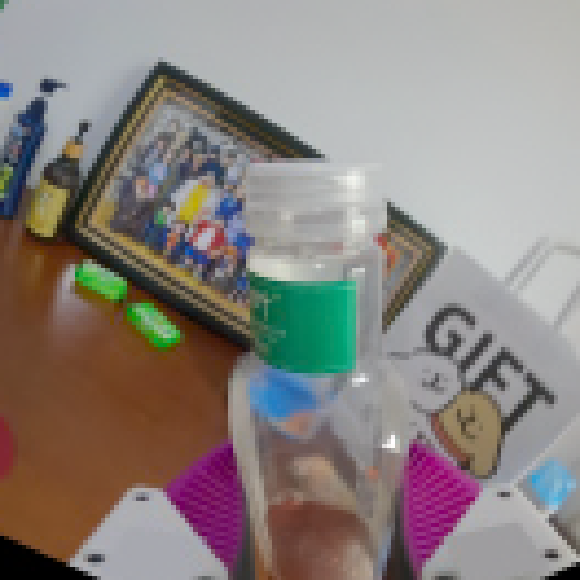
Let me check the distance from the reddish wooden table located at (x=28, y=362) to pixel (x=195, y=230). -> 349 millimetres
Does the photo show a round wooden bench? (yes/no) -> no
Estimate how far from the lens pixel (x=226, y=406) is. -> 504 millimetres
